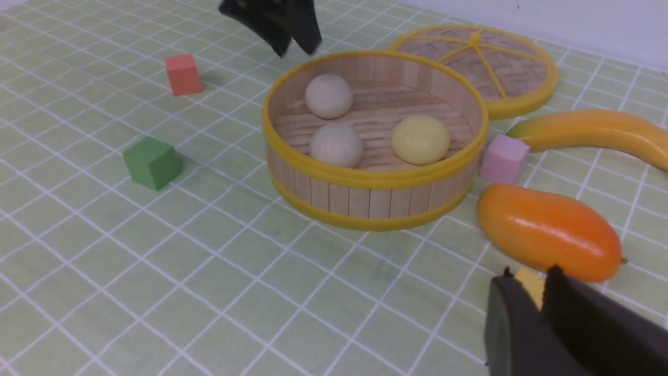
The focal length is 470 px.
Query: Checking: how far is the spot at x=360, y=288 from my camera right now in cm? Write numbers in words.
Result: Thirty-nine centimetres.
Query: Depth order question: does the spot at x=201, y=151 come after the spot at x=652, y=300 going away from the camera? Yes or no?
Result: Yes.
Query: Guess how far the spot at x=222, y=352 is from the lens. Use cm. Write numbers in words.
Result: Thirty-five centimetres.
